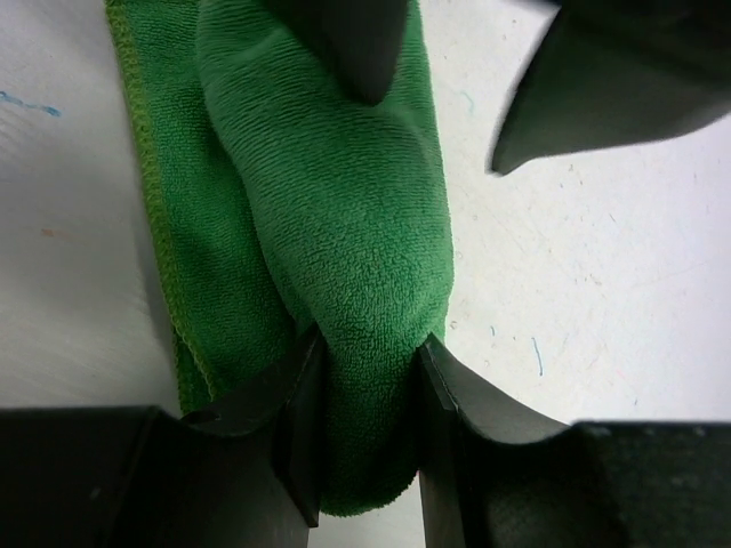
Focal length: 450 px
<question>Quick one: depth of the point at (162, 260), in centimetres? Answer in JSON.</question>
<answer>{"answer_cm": 14.1}</answer>
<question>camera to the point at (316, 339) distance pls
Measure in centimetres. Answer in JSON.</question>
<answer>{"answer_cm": 12.6}</answer>
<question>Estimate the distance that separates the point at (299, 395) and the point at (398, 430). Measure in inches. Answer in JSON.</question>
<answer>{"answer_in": 1.7}</answer>
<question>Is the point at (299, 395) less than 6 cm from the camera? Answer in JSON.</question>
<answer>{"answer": false}</answer>
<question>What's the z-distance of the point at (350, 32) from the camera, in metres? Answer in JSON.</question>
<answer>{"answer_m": 0.090}</answer>
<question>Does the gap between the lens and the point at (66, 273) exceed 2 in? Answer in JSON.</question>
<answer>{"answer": true}</answer>
